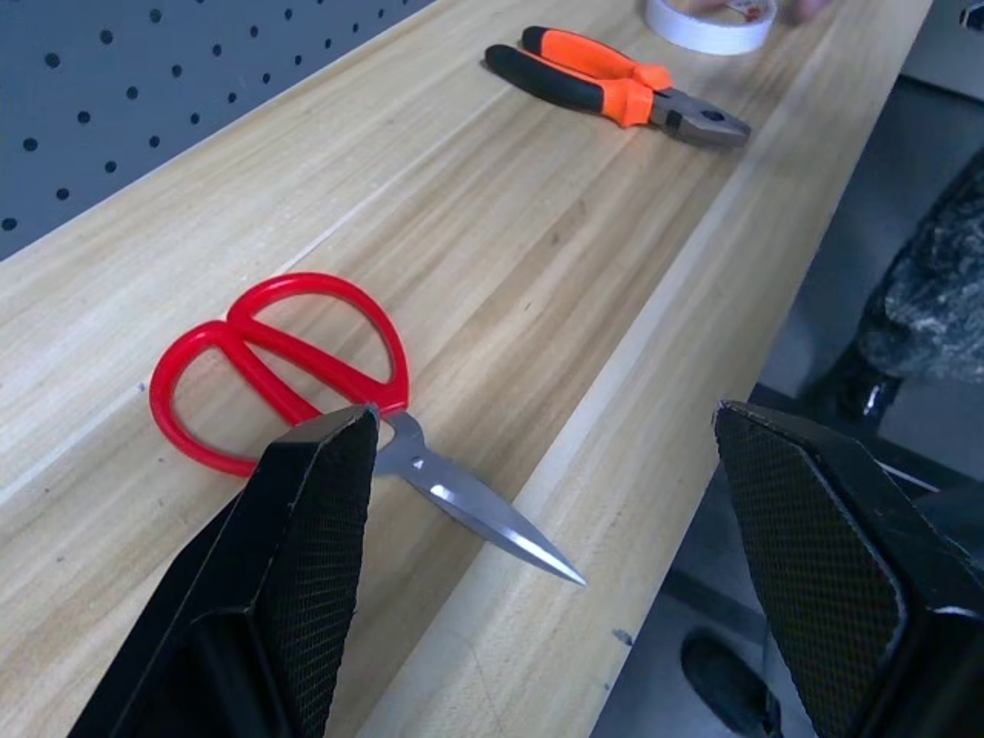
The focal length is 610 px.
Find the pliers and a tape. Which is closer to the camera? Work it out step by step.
Pliers: at (561, 68), depth ≈ 33.4 cm
Tape: at (698, 34), depth ≈ 38.1 cm
Compare the depths: 33.4 < 38.1
Closer: pliers
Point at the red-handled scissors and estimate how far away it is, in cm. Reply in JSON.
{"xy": [405, 457], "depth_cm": 20.7}
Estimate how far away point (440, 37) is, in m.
0.38
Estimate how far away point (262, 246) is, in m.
0.27
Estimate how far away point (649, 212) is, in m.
0.29
